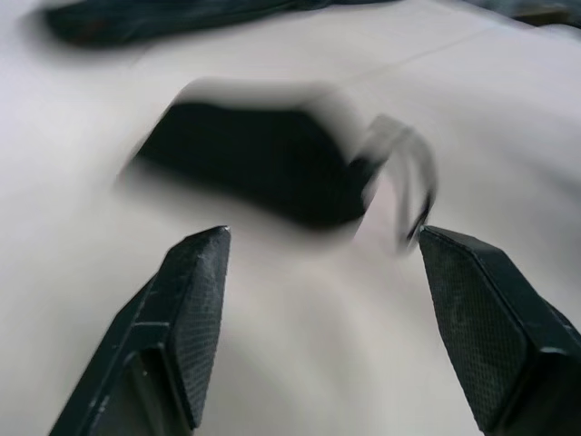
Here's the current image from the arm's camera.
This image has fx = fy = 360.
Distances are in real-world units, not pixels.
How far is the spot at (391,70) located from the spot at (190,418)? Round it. Around 40 centimetres, point to point.
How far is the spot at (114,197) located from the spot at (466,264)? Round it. Around 17 centimetres, point to point.
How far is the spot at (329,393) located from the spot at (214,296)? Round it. Around 6 centimetres, point to point.
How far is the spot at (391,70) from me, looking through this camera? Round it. The spot at (391,70) sits about 39 centimetres away.
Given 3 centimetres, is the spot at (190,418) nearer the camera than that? nope
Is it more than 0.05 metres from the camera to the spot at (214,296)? yep
